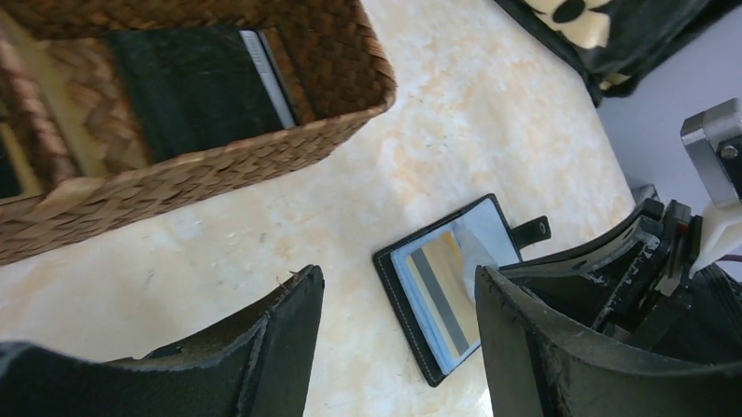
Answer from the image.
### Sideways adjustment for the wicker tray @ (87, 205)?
Left by 103 millimetres.

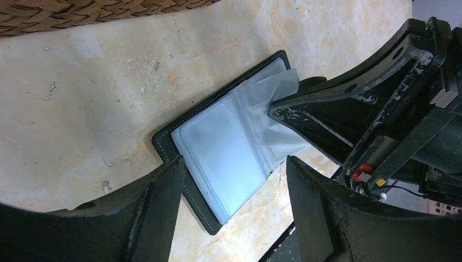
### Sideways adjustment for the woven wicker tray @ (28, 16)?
Left by 81 millimetres.

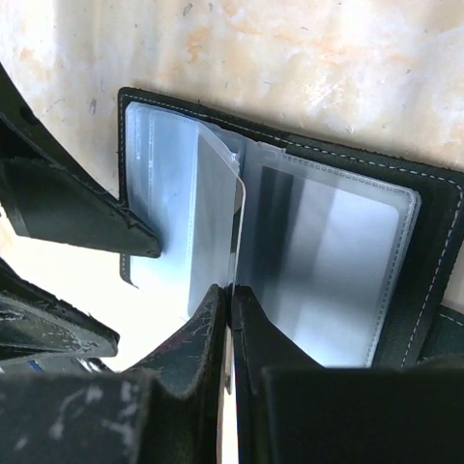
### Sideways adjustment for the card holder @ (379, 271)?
Right by 47 millimetres.

